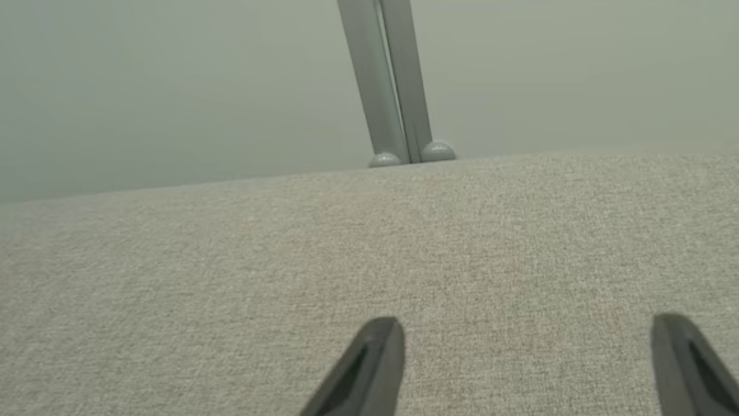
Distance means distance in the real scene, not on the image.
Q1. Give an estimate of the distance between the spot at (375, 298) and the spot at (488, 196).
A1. 0.106 m

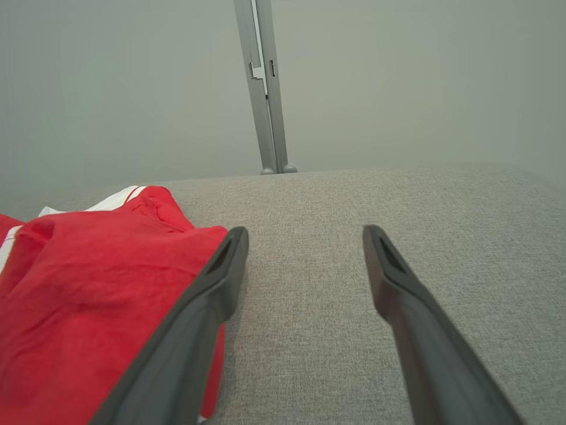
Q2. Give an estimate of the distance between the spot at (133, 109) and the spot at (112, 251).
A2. 0.677 m

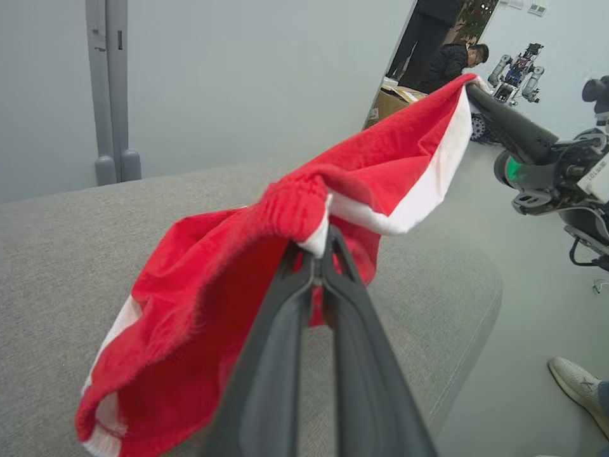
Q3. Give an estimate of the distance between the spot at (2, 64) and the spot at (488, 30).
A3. 3.342 m

